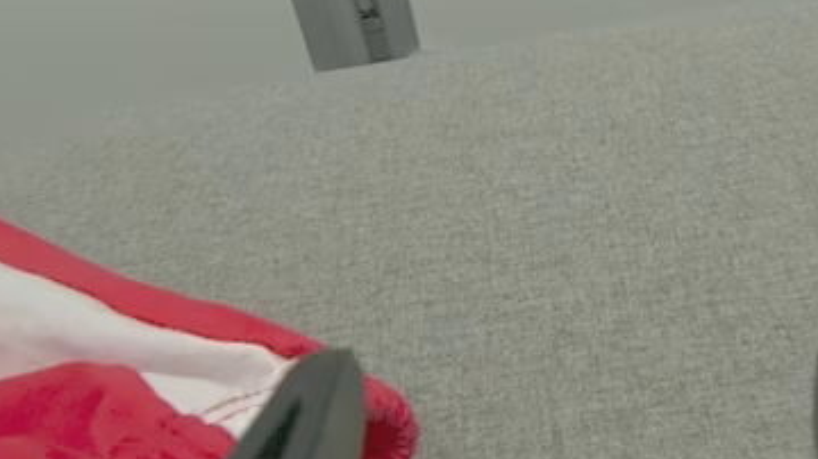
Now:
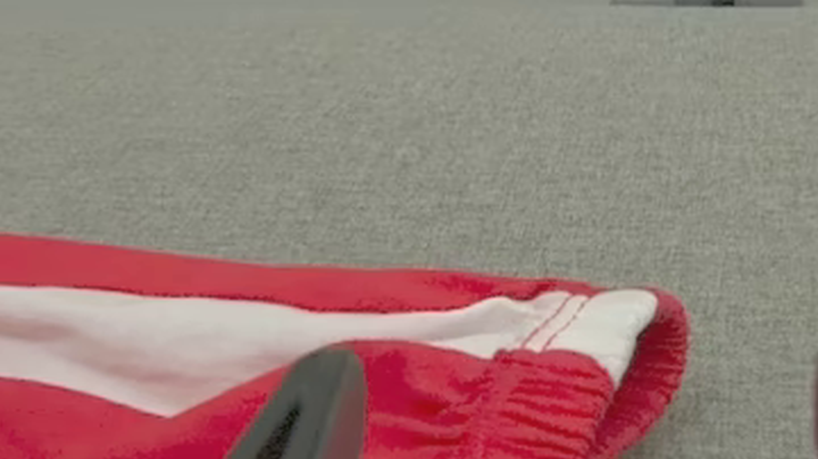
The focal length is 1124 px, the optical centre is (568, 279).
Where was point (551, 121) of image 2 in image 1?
[121, 185]
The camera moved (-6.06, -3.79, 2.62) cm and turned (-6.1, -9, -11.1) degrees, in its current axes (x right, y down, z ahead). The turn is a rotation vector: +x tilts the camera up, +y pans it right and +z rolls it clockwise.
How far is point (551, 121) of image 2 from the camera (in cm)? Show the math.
Match in image 1: (121, 185)
Lens distortion: small
Without the rotation = (121, 185) rotated by (6.1, 9, 11.1) degrees = (345, 5)
Parallax in x = 345 - 551 = -206 px
Pixels from centre = 345 - 568 = -223 px
Depth = (focal length × move right - pixels from centre × move ahead) / parallax = (1124 × (-6.06) - (-223) × 2.62) / (-206) = (-6811.44 - (-584.26)) / (-206) = -6227.18 / (-206) = 30.2 cm
